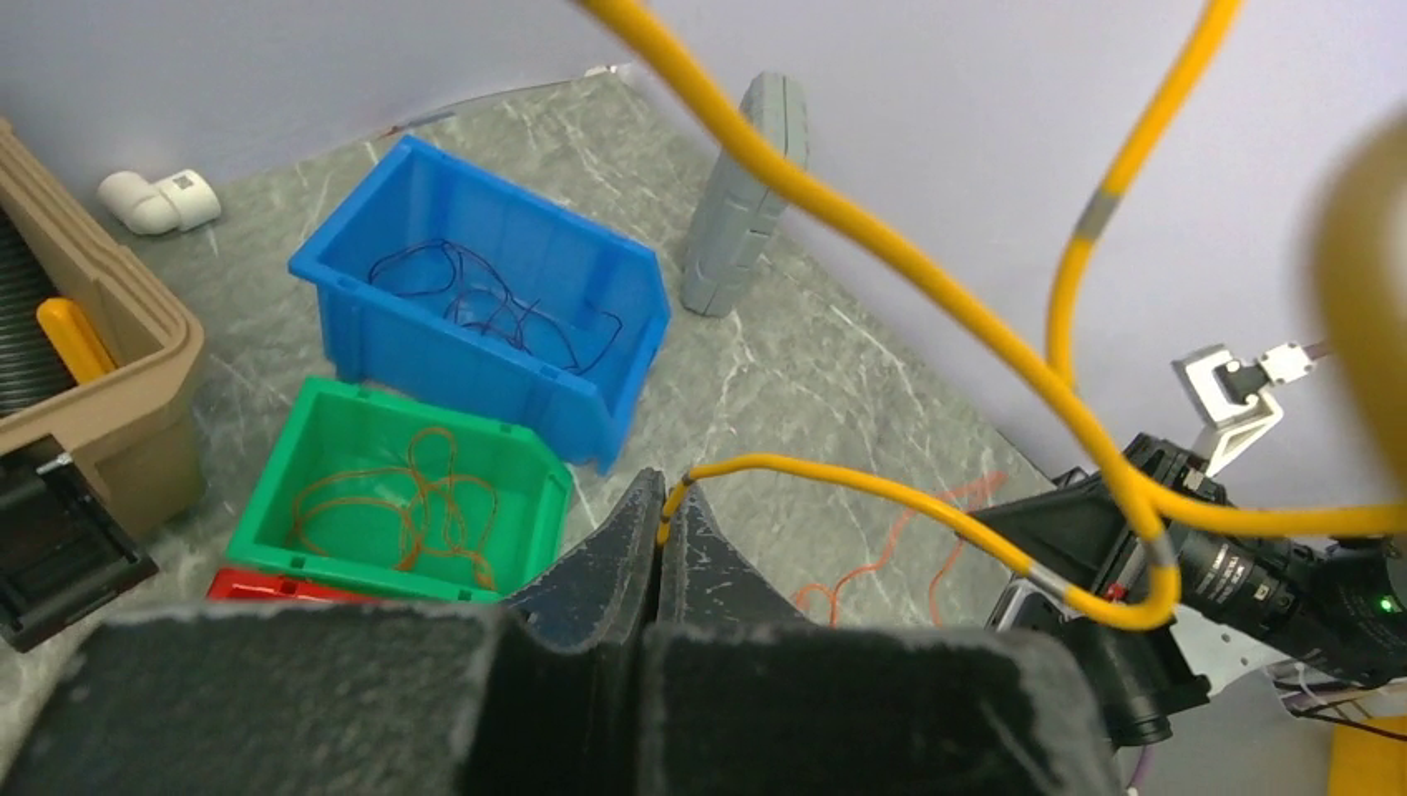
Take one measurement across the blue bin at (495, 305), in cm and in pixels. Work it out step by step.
True size: about 25.1 cm
Opposite edges: (314, 235), (651, 361)
Size in the image = sqrt((651 - 314)^2 + (361 - 235)^2) = 360 px
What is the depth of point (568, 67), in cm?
80.8
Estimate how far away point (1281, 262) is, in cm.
57.6
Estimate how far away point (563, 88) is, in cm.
80.4
